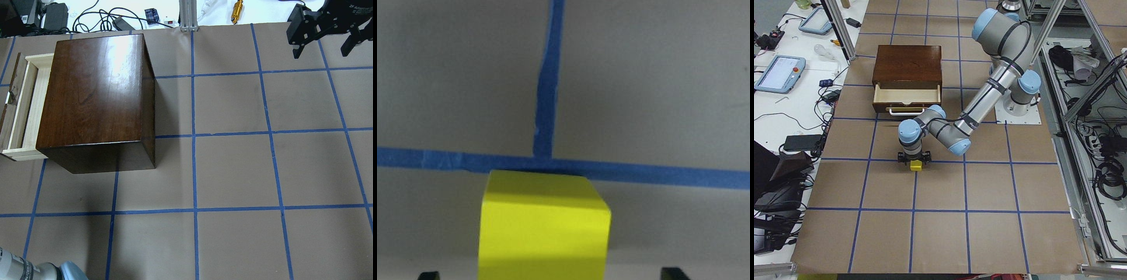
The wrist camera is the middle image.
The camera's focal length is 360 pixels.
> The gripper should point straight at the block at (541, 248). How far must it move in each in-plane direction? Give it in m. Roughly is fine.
The offset is 0.00 meters to the left and 0.02 meters up.
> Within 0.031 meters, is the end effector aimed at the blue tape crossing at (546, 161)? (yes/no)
No
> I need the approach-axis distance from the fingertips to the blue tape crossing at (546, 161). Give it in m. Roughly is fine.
The blue tape crossing at (546, 161): 0.03 meters.
